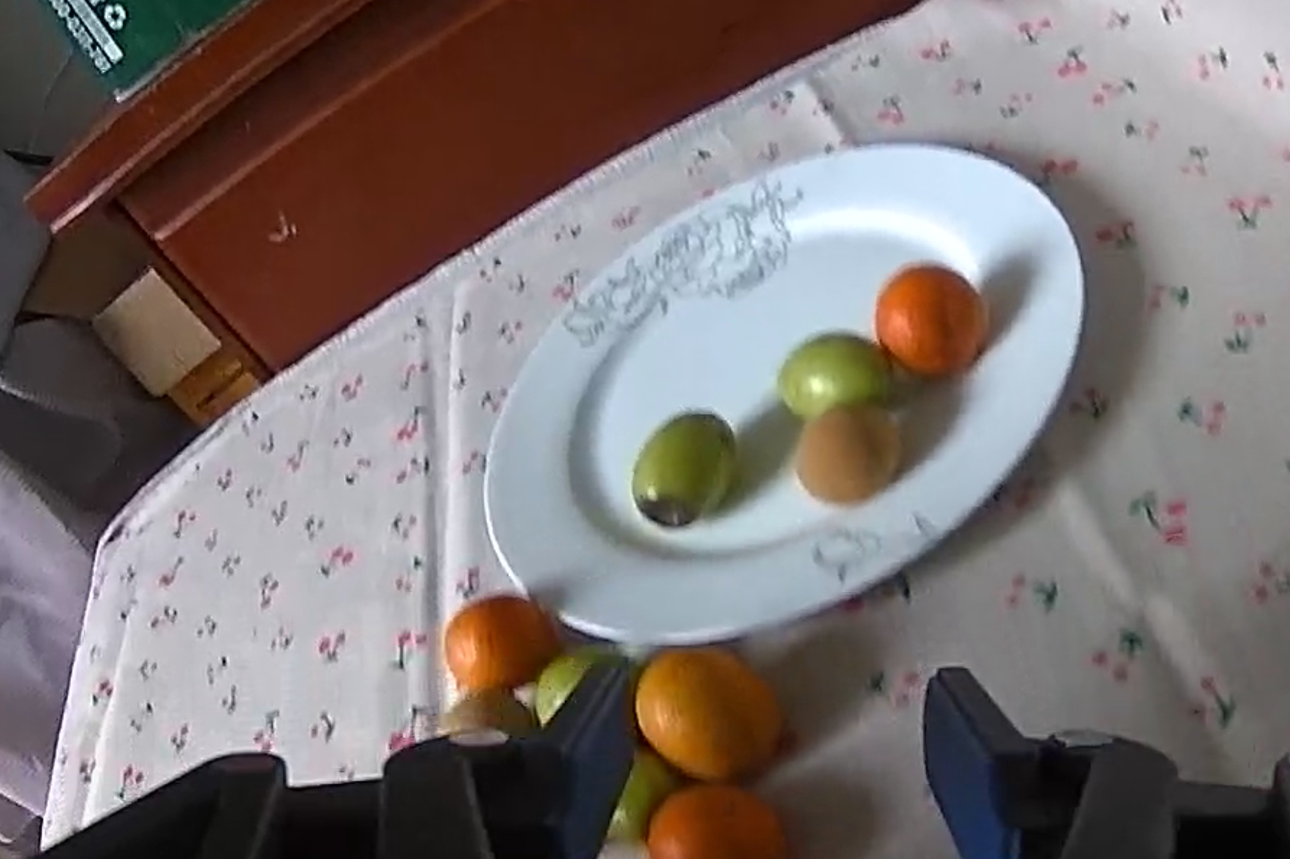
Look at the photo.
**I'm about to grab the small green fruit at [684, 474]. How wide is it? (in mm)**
29

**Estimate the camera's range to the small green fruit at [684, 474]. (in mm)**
300

